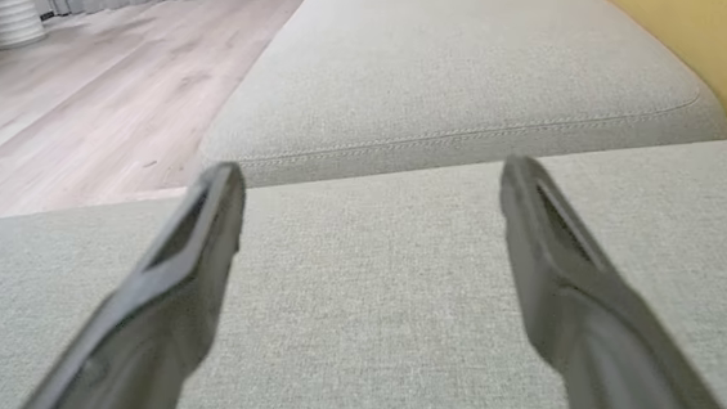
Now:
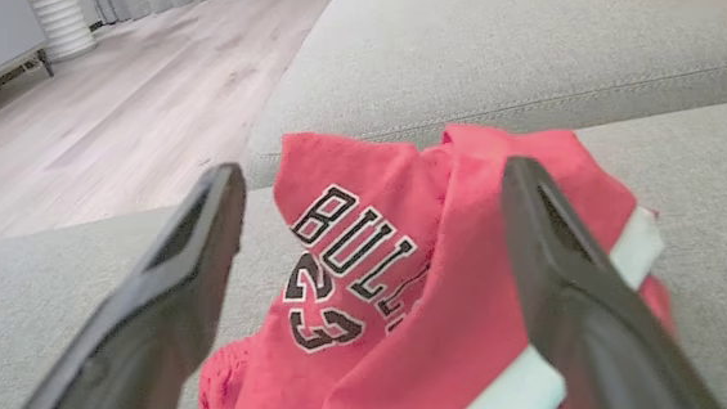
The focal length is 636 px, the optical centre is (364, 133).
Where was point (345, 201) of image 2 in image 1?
moved
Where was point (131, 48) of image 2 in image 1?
[82, 42]
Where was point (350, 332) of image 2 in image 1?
moved
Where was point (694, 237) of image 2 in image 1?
hidden
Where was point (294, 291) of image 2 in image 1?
moved
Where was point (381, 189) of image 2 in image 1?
moved
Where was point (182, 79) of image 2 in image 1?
[133, 78]
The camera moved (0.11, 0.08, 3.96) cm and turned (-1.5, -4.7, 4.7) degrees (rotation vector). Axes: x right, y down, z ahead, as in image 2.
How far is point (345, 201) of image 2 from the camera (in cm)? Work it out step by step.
In image 1: it moved, so can't triangulate
Depth by eye: about 19.0 cm
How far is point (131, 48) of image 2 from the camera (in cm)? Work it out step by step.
In image 1: (82, 42)
Lens distortion: small
Without the rotation = (82, 42) rotated by (1.5, 4.7, -4.7) degrees = (135, 49)
Shift in x = 135 - 131 = 4 px, too small to triangulate
Depth by eye: about 312.1 cm
